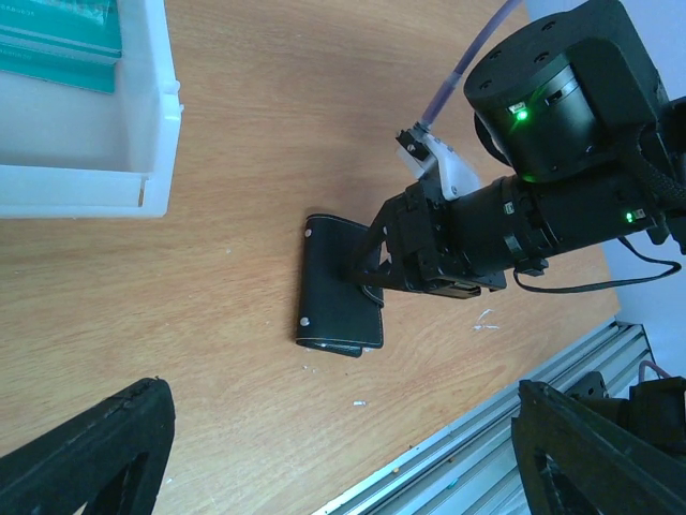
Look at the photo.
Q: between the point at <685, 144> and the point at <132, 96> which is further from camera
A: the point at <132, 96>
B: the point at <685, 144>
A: A
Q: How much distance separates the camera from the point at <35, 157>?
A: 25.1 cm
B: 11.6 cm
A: A
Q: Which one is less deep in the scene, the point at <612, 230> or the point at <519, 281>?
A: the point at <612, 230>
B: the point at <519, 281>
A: A
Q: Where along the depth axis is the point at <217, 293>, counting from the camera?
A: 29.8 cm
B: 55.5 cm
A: A
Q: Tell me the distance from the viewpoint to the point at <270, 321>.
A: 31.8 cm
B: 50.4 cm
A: A
